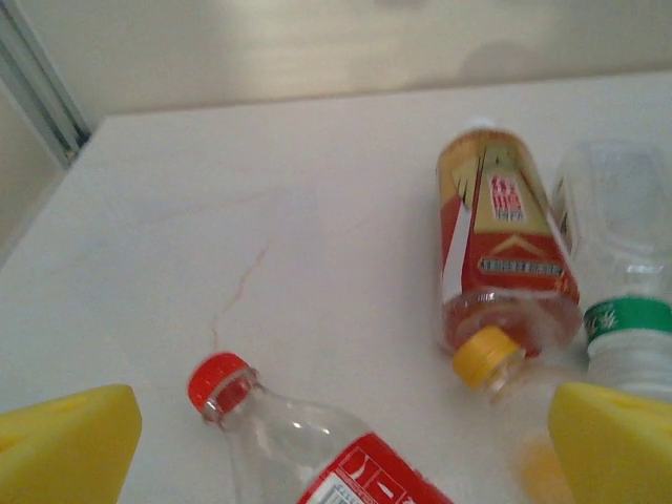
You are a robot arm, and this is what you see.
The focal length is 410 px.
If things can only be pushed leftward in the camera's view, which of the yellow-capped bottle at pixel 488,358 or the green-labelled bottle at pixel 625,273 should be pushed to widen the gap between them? the yellow-capped bottle
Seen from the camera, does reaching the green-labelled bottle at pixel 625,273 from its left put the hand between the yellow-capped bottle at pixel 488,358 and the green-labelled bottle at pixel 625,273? yes
